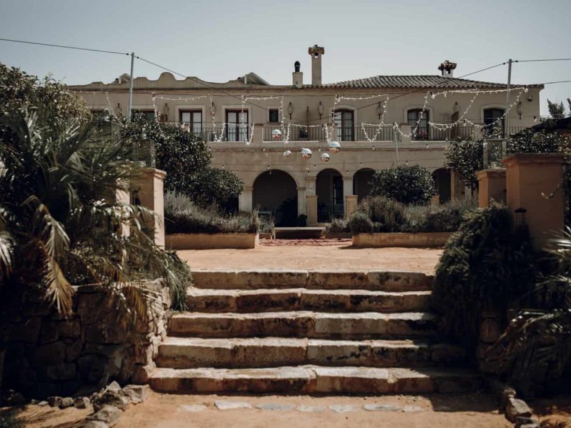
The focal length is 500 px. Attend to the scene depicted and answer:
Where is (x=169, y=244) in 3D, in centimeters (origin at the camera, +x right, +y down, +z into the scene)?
(-274, 71, 1177)

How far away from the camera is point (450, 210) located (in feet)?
42.9

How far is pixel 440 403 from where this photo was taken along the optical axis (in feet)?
16.3

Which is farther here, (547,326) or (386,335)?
(386,335)

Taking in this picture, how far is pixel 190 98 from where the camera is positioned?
24697 millimetres

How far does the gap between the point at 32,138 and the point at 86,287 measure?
175 cm

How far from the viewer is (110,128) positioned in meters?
5.79

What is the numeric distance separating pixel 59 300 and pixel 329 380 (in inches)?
110

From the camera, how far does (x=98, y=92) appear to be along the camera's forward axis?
24359 mm

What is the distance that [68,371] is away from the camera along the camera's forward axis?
220 inches

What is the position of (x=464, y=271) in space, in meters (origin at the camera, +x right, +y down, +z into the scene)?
(2.05, 0.66, 5.67)

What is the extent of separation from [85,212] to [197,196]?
1103cm

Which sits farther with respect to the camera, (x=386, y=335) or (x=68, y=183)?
(x=386, y=335)

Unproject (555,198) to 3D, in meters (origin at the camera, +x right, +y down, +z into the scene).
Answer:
(3.27, -0.19, 5.98)

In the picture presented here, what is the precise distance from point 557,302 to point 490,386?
1145 millimetres

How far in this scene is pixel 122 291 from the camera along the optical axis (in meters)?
4.90

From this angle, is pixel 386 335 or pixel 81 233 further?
pixel 386 335

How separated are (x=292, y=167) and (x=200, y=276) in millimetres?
16104

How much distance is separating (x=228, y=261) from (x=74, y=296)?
3.69 m

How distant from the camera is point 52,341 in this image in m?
5.62

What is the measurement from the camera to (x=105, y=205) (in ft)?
15.9

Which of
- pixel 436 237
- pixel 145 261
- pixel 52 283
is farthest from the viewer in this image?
pixel 436 237

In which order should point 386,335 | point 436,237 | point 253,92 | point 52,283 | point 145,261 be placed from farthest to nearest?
1. point 253,92
2. point 436,237
3. point 386,335
4. point 145,261
5. point 52,283
